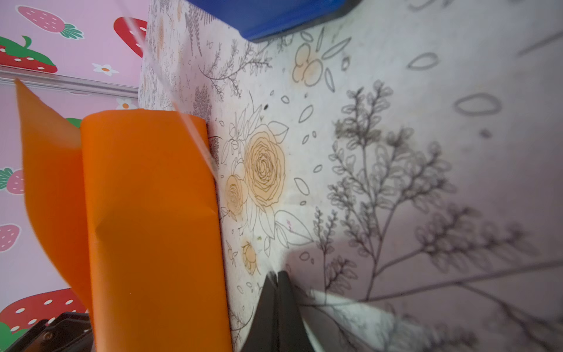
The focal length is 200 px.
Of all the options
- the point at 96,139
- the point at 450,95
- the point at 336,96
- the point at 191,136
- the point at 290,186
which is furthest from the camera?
the point at 191,136

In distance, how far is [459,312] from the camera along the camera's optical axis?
0.046 m

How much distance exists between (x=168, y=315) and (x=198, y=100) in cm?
16.1

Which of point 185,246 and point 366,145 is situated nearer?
point 366,145

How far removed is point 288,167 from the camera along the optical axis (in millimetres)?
90

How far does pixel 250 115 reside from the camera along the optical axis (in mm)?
114

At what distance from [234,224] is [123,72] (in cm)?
75.2

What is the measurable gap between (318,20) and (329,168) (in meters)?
0.051

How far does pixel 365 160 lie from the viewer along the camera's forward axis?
0.203 feet

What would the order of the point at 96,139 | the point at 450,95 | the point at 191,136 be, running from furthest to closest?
1. the point at 191,136
2. the point at 96,139
3. the point at 450,95

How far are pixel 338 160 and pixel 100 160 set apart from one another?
136 millimetres

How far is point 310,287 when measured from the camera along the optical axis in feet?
0.277

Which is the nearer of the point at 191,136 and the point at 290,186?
the point at 290,186

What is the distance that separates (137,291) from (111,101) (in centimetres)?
82.7

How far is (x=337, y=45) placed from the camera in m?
0.067

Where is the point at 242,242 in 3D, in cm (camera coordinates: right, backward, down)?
(-2.4, -13.2, 4.5)

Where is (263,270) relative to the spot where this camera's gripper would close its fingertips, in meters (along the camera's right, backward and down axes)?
(-0.008, -0.019, 0.003)

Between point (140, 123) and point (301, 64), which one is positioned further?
point (140, 123)

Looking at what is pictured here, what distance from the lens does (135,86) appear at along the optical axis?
0.712 metres

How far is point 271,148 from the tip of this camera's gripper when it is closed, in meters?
0.061

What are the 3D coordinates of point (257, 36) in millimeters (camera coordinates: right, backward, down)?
(-9, -88, -56)

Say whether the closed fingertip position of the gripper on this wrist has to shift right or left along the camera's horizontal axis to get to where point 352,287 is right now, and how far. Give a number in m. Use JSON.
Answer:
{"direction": "right", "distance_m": 0.027}

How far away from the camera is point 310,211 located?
0.082 meters

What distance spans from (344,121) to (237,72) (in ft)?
0.277

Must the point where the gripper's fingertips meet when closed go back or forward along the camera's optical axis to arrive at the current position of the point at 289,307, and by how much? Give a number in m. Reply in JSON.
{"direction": "back", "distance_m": 0.024}

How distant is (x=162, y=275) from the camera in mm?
128

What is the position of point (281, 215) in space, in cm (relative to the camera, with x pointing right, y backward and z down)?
(0.2, -9.7, 2.0)
